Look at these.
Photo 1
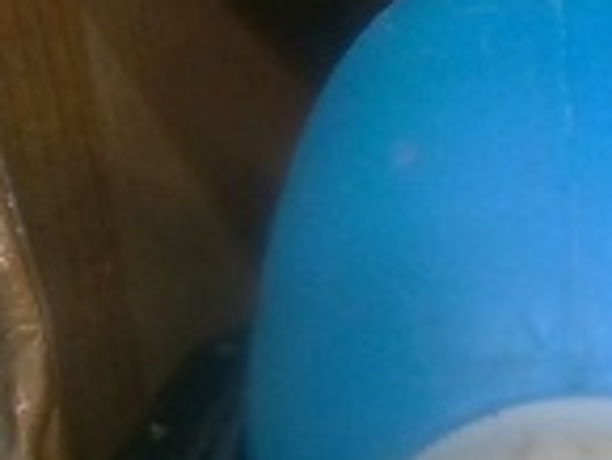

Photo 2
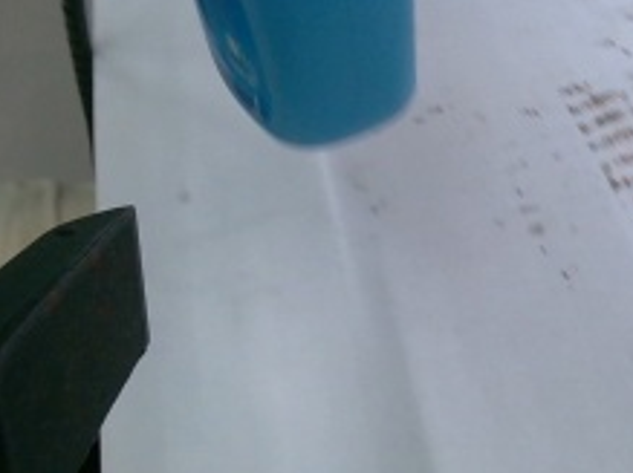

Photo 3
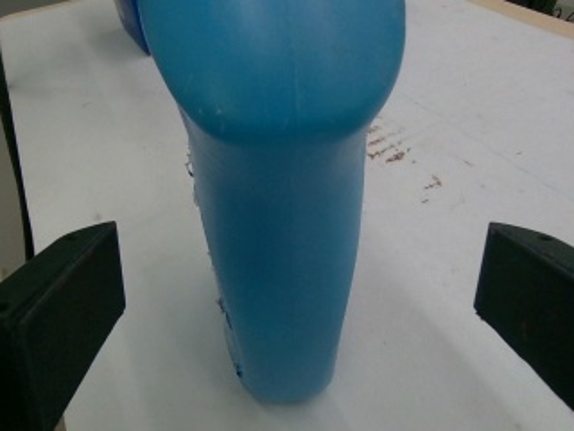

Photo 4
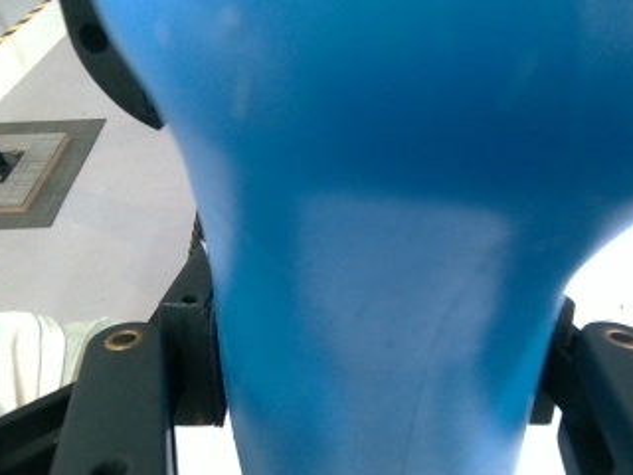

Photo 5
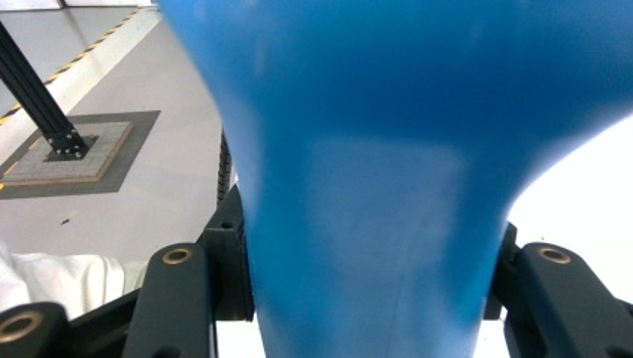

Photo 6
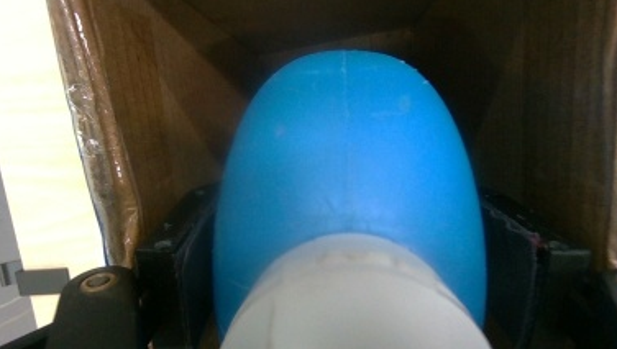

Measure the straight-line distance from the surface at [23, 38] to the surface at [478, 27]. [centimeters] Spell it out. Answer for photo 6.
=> twenty-eight centimetres
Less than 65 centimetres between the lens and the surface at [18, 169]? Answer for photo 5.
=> no
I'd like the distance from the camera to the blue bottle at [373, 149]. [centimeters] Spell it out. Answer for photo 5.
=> five centimetres
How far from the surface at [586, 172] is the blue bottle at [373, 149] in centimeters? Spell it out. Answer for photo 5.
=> forty-one centimetres
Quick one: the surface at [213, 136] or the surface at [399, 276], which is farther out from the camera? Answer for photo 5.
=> the surface at [213, 136]
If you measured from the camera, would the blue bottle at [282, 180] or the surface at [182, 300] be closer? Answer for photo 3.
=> the blue bottle at [282, 180]
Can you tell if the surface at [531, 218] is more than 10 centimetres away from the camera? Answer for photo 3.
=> yes
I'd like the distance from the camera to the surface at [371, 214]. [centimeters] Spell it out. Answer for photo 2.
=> twenty-eight centimetres
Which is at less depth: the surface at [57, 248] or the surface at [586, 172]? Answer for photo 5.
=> the surface at [586, 172]
